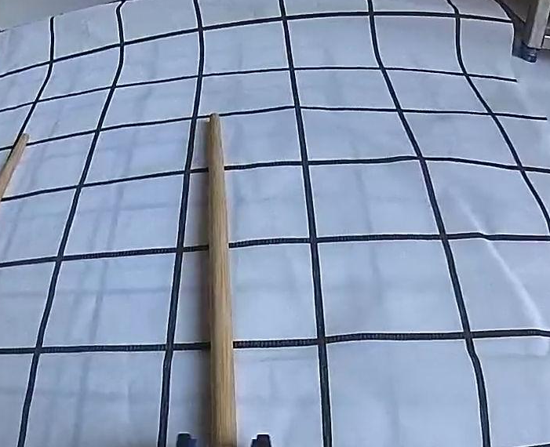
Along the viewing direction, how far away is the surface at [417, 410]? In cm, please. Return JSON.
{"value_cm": 11.9}
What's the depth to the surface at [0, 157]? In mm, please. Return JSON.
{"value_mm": 206}
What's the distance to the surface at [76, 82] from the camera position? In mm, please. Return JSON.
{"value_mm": 241}
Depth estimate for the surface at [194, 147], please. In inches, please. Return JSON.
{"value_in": 7.7}
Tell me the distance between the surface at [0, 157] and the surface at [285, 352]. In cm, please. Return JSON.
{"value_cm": 16.9}
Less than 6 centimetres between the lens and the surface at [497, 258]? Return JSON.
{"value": false}
